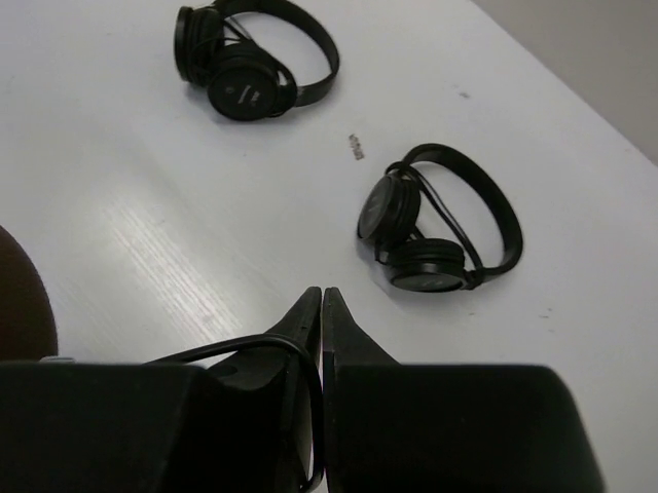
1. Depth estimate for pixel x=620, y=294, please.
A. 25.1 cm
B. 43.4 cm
B.
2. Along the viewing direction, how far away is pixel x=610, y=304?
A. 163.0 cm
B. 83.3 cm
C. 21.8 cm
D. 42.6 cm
D.
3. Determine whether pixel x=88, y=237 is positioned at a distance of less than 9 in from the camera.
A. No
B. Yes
A.
